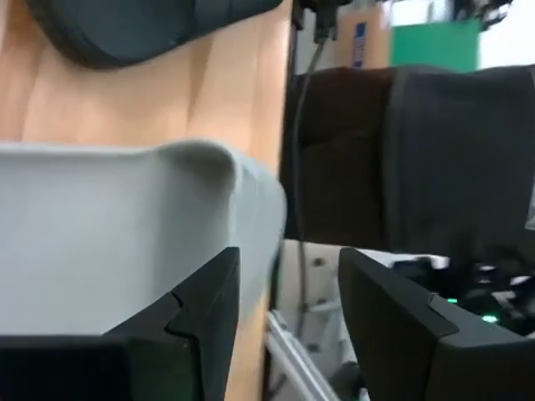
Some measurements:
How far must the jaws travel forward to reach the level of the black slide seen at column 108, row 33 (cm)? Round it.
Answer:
7
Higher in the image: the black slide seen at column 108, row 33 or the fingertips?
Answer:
the black slide seen at column 108, row 33
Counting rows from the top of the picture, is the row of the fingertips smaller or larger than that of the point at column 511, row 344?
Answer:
smaller
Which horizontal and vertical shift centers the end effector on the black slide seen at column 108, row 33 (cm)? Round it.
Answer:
left by 8, up by 7
